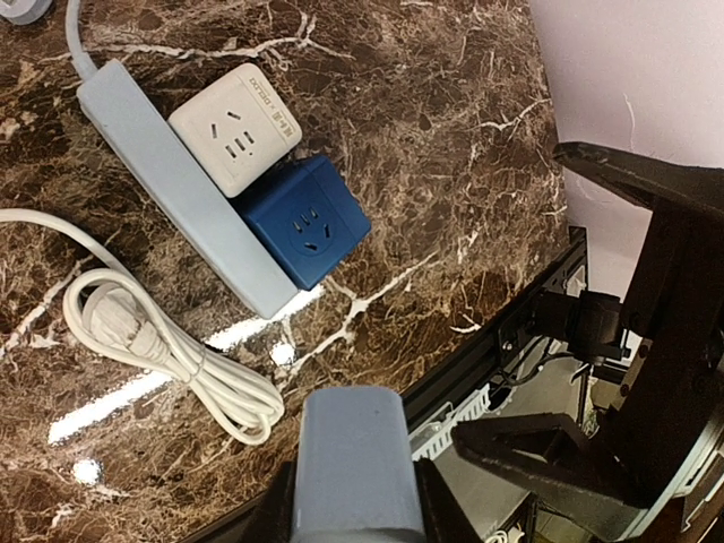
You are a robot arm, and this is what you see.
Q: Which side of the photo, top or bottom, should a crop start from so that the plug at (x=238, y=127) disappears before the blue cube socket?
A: top
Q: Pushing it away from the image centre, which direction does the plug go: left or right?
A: left
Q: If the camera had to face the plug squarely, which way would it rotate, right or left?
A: left
